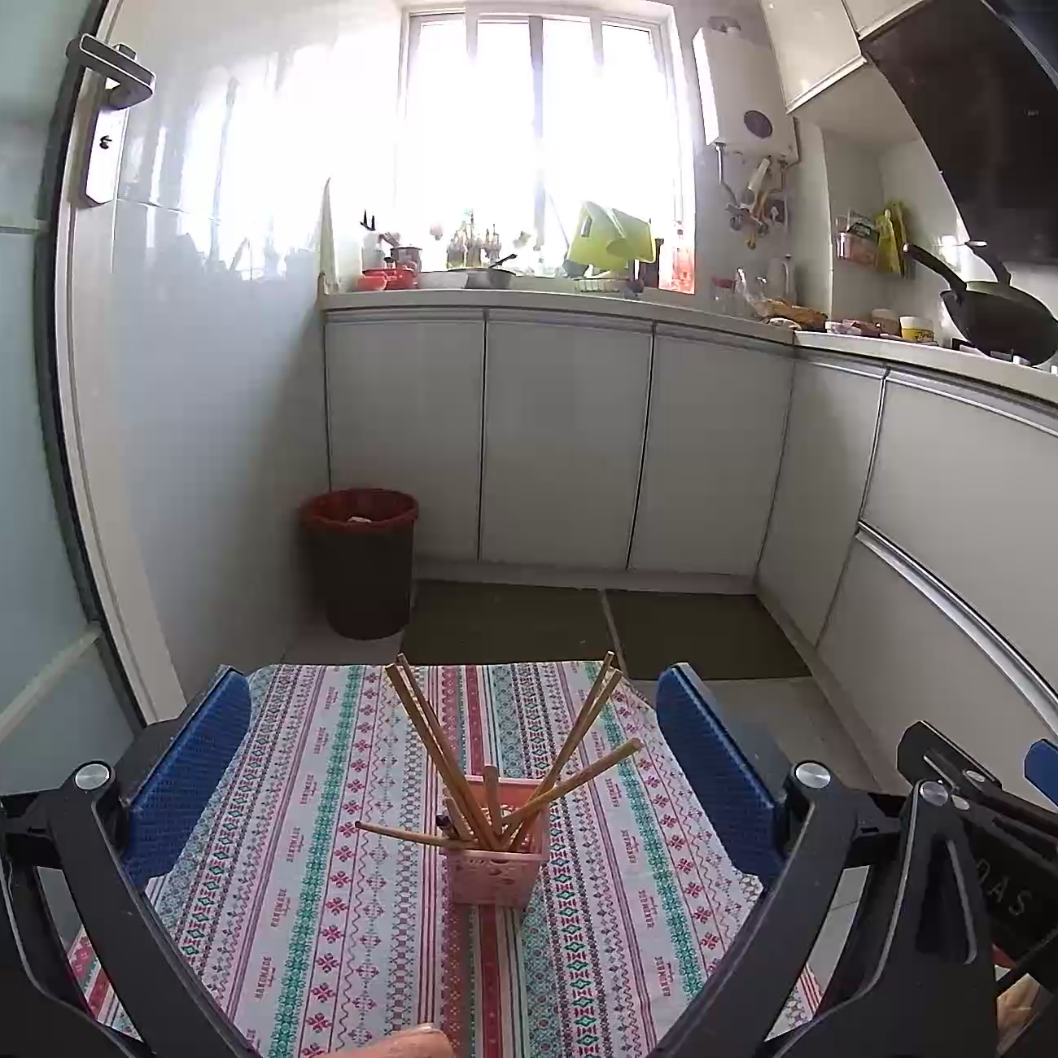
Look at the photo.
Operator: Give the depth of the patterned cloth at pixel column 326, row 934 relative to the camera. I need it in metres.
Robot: 0.294 m.
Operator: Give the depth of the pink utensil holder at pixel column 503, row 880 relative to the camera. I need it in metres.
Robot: 0.304 m.
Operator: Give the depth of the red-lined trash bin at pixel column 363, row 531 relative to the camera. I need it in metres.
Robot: 1.019 m.
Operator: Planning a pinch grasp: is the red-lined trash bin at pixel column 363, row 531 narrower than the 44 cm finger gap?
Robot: Yes.
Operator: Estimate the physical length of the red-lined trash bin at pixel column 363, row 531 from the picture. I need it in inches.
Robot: 14.3 in.
